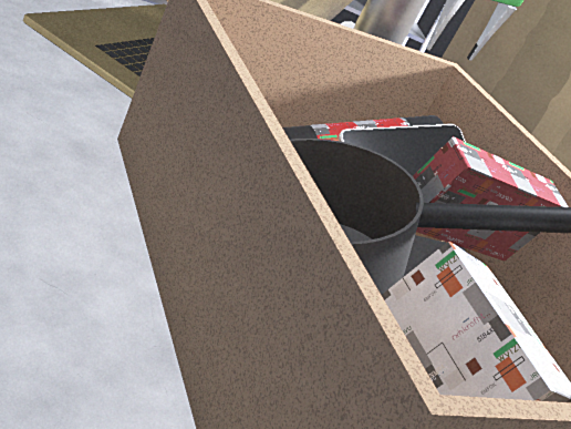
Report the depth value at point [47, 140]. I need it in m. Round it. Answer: Estimated at 0.84 m.
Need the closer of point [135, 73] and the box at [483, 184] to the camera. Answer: The box at [483, 184] is closer to the camera.
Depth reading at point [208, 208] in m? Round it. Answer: Maybe 0.64 m.
